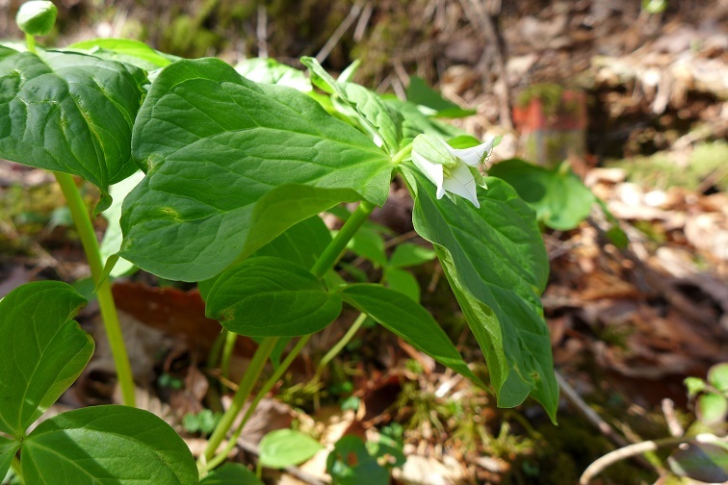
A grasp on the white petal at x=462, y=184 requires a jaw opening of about 0.5 in.
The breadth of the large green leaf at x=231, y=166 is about 4.0 in.
